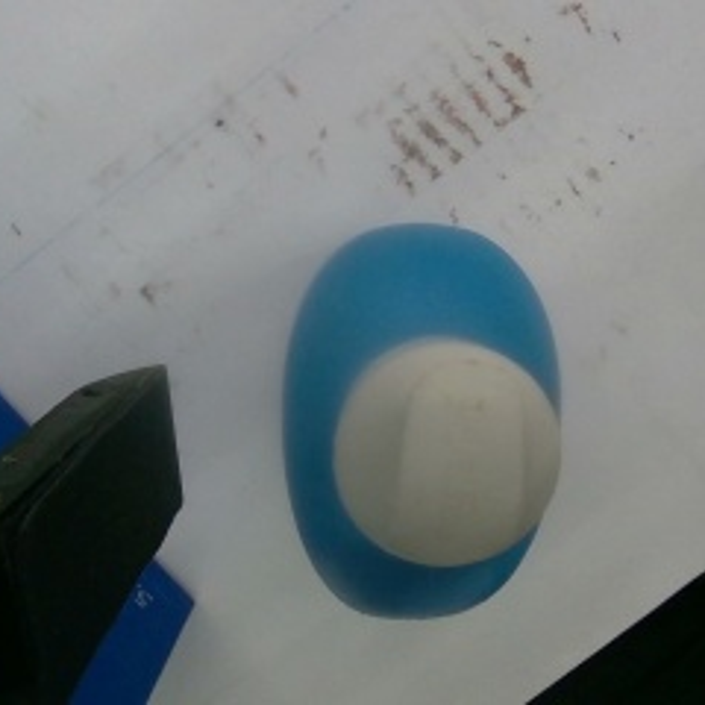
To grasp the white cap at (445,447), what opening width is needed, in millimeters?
31 mm
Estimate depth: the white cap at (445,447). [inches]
3.2 in
